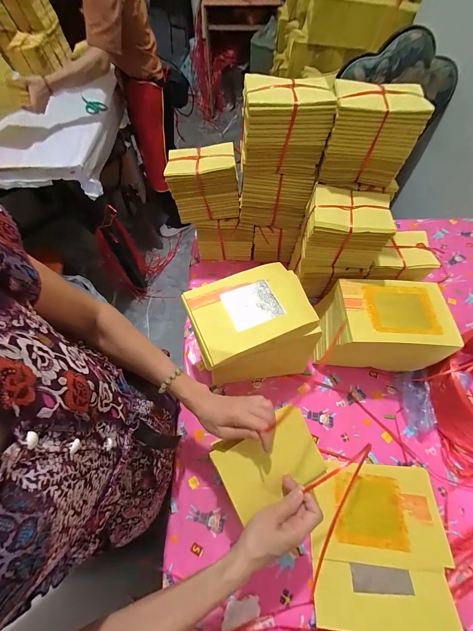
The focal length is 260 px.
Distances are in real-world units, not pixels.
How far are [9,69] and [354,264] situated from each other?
1.758 meters

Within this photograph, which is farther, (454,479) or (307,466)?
(454,479)

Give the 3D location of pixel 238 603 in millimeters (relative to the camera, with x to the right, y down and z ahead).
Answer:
(3, 496, 451)

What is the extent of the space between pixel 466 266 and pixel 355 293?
0.497 m

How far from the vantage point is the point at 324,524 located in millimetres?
511

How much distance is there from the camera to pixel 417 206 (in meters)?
1.483

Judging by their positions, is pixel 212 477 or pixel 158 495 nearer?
pixel 158 495

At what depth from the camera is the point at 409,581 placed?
0.466 metres

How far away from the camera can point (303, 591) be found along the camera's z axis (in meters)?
0.466

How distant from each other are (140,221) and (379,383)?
1795 mm

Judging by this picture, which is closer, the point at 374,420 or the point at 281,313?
the point at 281,313

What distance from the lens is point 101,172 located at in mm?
1350

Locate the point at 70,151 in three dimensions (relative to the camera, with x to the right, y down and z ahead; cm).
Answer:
(-72.9, -71.8, 114.8)

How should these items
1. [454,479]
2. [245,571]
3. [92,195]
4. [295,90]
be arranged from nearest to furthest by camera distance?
[245,571] → [295,90] → [454,479] → [92,195]

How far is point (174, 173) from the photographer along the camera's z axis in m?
0.598

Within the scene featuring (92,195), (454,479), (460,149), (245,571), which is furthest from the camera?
(460,149)

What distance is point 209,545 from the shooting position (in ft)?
1.619

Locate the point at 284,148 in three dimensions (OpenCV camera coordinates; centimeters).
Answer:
(9.8, -33.9, 53.2)

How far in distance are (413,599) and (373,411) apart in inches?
12.35

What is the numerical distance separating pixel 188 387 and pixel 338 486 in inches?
15.14

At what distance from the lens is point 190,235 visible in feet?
6.058

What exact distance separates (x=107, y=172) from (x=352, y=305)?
1419 millimetres

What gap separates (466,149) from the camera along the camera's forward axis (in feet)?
3.799
